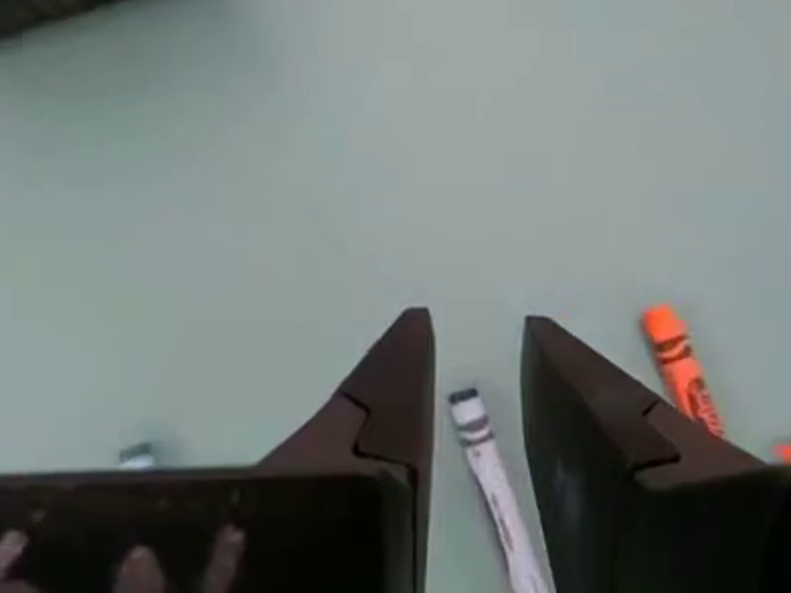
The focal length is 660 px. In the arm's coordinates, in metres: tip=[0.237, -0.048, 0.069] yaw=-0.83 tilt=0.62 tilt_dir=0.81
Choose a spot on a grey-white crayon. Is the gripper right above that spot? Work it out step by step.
Grey-white crayon: at (490, 476)
Going straight down, the gripper lands at: (473, 365)
Error right in the image ≈ 0.005 m
Error up in the image ≈ -0.027 m
Image right, in the arm's axes = (cos(yaw), sin(yaw)) = (cos(-0.83), sin(-0.83)) = (0.675, -0.738)
Image up, in the arm's axes = (-sin(yaw), cos(yaw)) = (0.738, 0.675)
Move = error right × image right + error up × image up = 0.005 × (0.675, -0.738) + (-0.027) × (0.738, 0.675) = (-0.017, -0.022) m
New position = tip + move = (0.237, -0.048) + (-0.017, -0.022) = (0.220, -0.070) m
Length of the move = √((-0.017)² + (-0.022)²) = 0.028 m
Lined up (within 0.02 m)? 0.028 ≥ 0.02, so no
